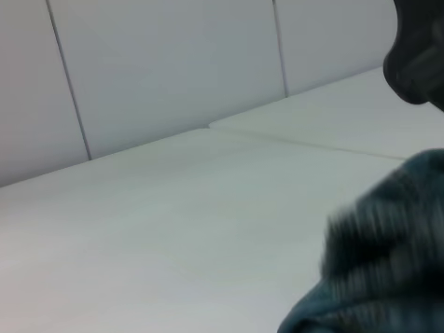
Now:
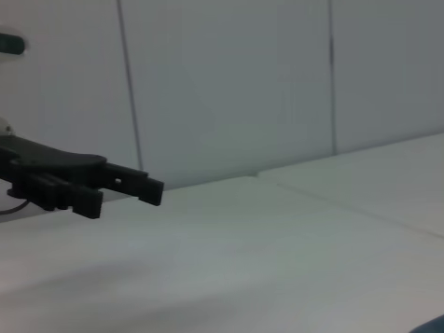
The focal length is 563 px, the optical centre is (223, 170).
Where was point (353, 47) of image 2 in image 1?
out of view
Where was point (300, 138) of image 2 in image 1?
[250, 83]
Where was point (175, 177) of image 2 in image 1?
[123, 138]
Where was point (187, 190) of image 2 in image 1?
[137, 150]
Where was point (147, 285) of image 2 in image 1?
[98, 247]
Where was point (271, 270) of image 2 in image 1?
[230, 213]
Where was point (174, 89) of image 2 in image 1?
[109, 42]
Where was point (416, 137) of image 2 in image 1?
[367, 71]
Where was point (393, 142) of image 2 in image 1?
[345, 78]
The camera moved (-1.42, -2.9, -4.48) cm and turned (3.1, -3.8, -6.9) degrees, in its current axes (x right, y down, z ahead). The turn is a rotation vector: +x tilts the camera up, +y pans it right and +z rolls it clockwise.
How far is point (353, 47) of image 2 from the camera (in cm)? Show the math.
In image 1: out of view, so can't triangulate
Depth by eye ~ 103.9 cm
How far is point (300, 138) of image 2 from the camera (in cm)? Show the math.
In image 1: (250, 83)
Lens distortion: small
With the camera's turn undone = (250, 83) rotated by (-3.1, 3.8, 6.9) degrees = (296, 120)
Shift in y = 120 - 138 = -18 px
Pixels from centre = 120 - 170 = -50 px
Depth = (focal length * move down - pixels from centre * move ahead) / shift = (563 * (-2.9) - (-50) * (-4.48)) / (-18) = (-1632.7 - 224) / (-18) = -1856.7 / (-18) = 103.2 cm
